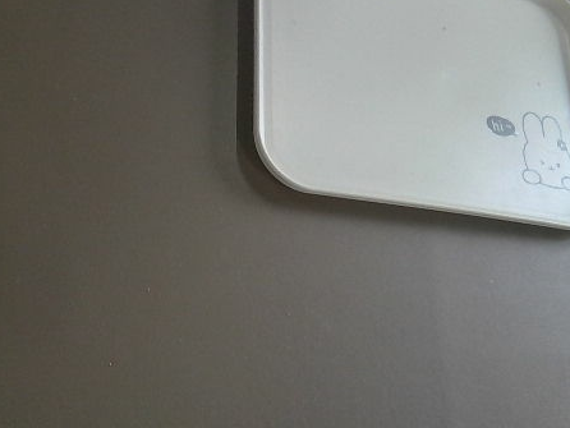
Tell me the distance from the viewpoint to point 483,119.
437 millimeters

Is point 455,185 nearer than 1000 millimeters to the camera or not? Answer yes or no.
Yes

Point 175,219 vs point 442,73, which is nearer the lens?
Point 175,219

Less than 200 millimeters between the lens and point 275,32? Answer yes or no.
No

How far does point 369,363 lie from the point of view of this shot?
337 millimeters

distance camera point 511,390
375 millimeters

